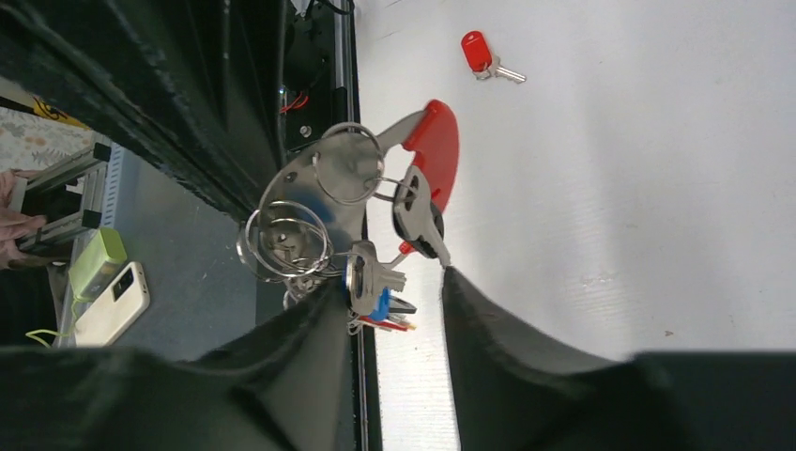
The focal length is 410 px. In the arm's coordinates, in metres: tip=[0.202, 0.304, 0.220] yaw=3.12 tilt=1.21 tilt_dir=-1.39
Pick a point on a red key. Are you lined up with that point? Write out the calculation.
Red key: at (473, 42)
Going straight down, the gripper lands at: (395, 277)
Offset right in the image ≈ -0.019 m, ignoring height (the point only appears right of the landing spot because of the viewpoint)
Offset up in the image ≈ 0.259 m
Image right, in the arm's axes = (cos(yaw), sin(yaw)) = (cos(3.12), sin(3.12)) = (-1.000, 0.022)
Image up, in the arm's axes = (-sin(yaw), cos(yaw)) = (-0.022, -1.000)
Move = offset right × image right + offset up × image up = -0.019 × (-1.000, 0.022) + 0.259 × (-0.022, -1.000) = (0.013, -0.259) m
Target = tip + move = (0.202, 0.304) + (0.013, -0.259) = (0.215, 0.045) m
Length of the move = √(0.013² + (-0.259)²) = 0.259 m
Lined up (within 0.02 m)? 0.259 ≥ 0.02, so no
